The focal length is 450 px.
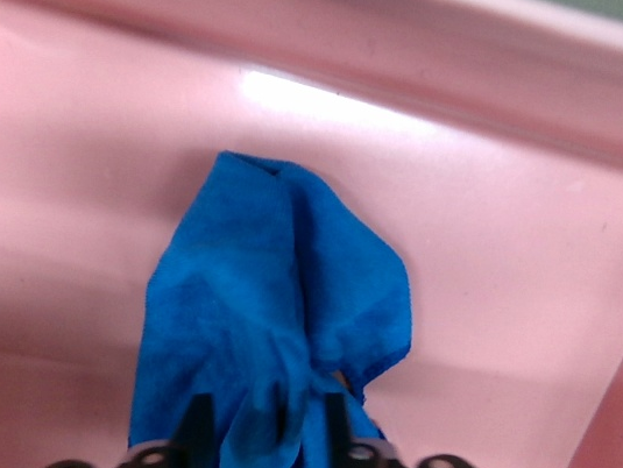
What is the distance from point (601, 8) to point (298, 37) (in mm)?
104

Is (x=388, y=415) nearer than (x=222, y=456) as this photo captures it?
No

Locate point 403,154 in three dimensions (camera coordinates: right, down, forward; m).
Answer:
(0.035, -0.030, 0.175)

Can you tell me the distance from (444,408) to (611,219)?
104mm

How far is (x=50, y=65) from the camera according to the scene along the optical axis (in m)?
0.167

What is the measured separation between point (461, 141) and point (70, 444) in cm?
22.2

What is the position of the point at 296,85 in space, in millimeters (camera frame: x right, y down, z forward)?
(-6, -55, 169)

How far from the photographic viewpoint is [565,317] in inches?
7.48

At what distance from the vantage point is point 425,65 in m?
0.156

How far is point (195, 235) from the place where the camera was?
16.3 cm

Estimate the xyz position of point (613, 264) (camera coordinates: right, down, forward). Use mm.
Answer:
(122, 13, 185)

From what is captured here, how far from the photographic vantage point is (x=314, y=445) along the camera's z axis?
0.159 metres

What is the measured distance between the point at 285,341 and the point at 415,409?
0.272 ft

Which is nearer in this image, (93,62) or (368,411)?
(93,62)

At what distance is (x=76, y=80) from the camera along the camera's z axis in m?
0.168

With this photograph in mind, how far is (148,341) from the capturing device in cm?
18.4

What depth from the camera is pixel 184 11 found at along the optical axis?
158 mm

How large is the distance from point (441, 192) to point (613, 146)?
0.203 ft

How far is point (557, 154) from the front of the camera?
0.173 metres

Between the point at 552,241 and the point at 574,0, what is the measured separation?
0.283 feet

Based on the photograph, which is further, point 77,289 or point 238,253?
point 77,289
